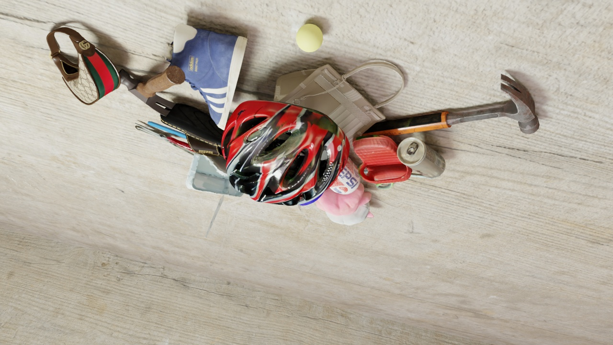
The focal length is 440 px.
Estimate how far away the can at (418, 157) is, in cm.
85.1
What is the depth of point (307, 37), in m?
0.629
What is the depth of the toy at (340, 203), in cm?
112.2
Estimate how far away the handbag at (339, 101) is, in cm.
75.9
